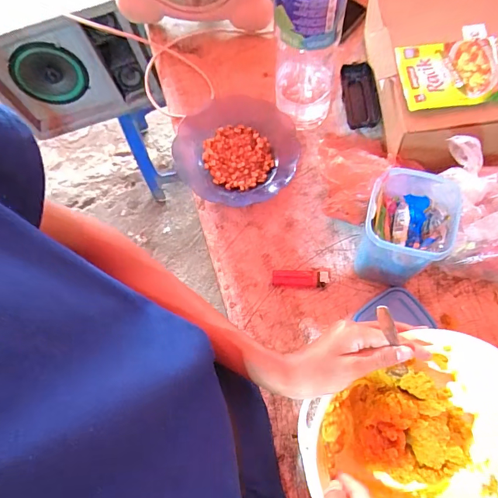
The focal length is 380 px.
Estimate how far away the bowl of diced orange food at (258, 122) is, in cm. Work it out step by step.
Endpoints: (172, 151), (300, 151)
Actual size ≈ 19.5 cm
Size in the image = 300 − 172 = 128 px
Depth = focal length × actual size ÷ size in the image = 380 × 19.5 ÷ 128 = 57.9 cm
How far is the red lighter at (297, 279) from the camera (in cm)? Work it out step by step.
Endpoints: (271, 279), (330, 279)
Actual size ≈ 8.4 cm
Size in the image = 330 − 271 = 59 px
Depth = focal length × actual size ÷ size in the image = 380 × 8.4 ÷ 59 = 54.1 cm
